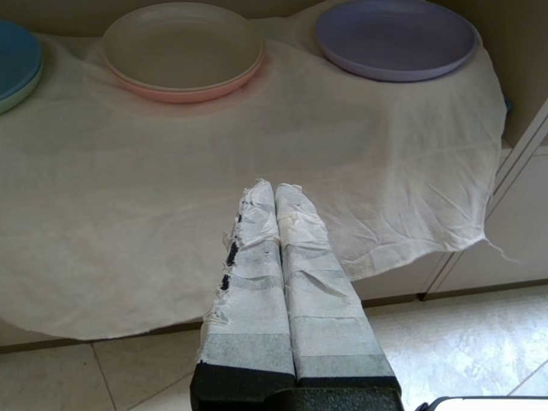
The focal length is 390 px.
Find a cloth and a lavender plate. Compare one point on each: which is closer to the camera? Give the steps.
Cloth: pixel (58, 208), depth ≈ 40.9 cm
Lavender plate: pixel (396, 41), depth ≈ 51.5 cm
Depths: 40.9 < 51.5
Closer to the camera: cloth
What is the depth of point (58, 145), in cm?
41.9
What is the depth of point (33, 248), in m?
0.41
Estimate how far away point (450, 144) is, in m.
0.47
